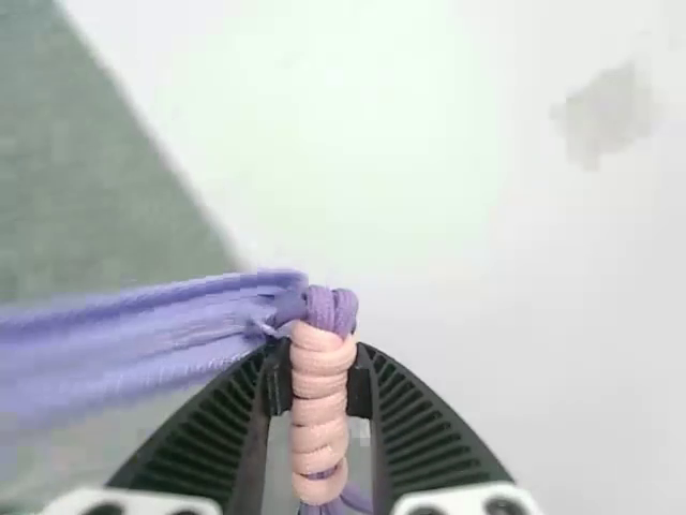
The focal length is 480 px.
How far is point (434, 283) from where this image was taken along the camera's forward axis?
45.9 cm

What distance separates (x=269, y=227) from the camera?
497mm

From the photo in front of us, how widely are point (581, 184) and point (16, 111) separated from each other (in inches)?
18.63

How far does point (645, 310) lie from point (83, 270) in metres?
0.472

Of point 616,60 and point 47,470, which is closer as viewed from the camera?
point 47,470

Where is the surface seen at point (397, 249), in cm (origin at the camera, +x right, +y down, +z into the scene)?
(4.2, -0.8, 45.8)

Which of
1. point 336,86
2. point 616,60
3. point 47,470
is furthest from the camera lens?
point 336,86

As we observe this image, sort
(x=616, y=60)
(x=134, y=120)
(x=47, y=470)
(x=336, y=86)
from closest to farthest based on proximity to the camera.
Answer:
(x=47, y=470)
(x=616, y=60)
(x=336, y=86)
(x=134, y=120)

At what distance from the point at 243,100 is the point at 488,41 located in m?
0.224

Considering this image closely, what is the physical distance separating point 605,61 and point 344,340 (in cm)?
35.2

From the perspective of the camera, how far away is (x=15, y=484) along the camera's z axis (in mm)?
287

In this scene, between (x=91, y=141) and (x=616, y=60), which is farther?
(x=91, y=141)

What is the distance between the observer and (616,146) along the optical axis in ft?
1.265

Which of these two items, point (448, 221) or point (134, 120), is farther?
point (134, 120)

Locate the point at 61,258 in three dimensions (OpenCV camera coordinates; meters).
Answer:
(-0.225, 0.000, 0.376)

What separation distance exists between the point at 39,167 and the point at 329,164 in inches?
9.48

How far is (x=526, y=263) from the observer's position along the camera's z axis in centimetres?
43.6

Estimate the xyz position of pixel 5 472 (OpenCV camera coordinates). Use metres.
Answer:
(-0.208, 0.128, 0.287)

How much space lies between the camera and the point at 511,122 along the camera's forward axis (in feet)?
1.311

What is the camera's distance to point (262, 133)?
0.464m

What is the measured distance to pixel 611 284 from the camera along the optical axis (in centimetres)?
42.6

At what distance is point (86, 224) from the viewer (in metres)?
0.406

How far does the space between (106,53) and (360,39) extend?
27.0 cm
